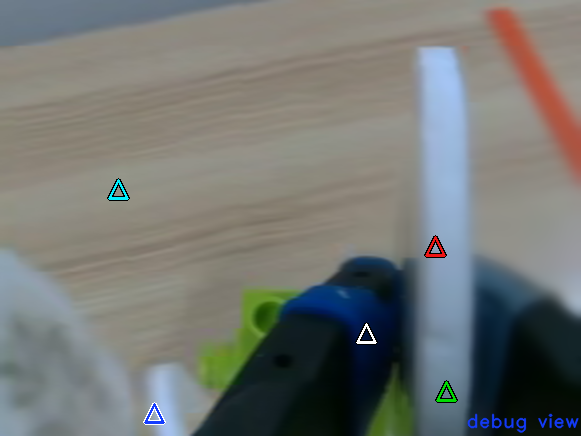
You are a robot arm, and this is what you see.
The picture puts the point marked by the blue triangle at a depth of 348 millimetres.
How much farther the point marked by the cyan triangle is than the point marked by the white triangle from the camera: 307 millimetres.
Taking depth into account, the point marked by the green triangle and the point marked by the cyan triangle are 358 millimetres apart.
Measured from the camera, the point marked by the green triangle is 112 millimetres away.
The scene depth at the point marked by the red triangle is 113 millimetres.
